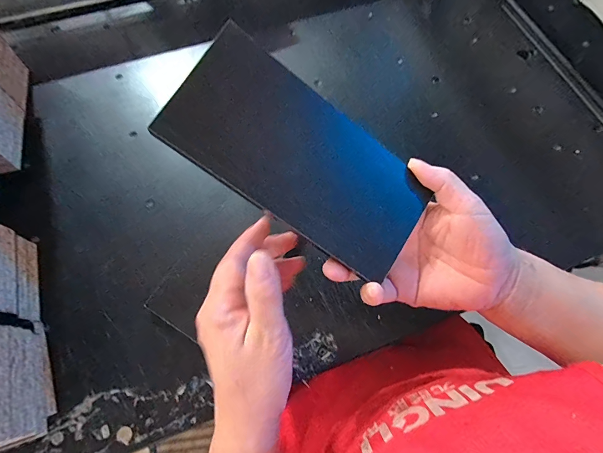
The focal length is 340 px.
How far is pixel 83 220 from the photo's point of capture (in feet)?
1.29

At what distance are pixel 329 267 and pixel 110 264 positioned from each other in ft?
0.87

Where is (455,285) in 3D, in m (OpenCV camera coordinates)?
(0.118, 0.045, 0.258)

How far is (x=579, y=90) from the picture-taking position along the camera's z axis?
19.66 inches

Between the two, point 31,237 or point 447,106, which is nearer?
point 31,237

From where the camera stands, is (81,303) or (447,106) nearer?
(81,303)

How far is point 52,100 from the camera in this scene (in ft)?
1.51

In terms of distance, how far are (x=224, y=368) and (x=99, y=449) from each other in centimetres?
20.3

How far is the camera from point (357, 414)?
36.9 centimetres

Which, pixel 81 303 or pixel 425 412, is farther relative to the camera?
pixel 81 303

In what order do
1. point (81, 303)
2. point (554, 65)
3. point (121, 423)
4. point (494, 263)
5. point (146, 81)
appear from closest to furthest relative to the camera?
point (494, 263) → point (121, 423) → point (81, 303) → point (146, 81) → point (554, 65)

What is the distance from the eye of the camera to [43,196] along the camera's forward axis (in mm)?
409

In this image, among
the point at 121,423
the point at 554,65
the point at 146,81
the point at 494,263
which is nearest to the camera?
the point at 494,263

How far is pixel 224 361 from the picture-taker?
21.7 centimetres

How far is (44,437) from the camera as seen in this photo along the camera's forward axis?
0.31 meters

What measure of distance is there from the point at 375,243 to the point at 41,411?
1.086 feet

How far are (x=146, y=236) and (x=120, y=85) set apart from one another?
0.773ft

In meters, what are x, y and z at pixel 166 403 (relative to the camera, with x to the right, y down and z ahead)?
(-0.129, 0.170, 0.325)

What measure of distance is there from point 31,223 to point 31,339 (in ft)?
0.48

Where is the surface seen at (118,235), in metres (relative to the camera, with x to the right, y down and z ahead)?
(-0.211, 0.010, 0.389)

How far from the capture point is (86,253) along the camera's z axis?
1.237 ft

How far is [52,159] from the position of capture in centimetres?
43.0

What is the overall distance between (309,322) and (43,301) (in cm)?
28.4
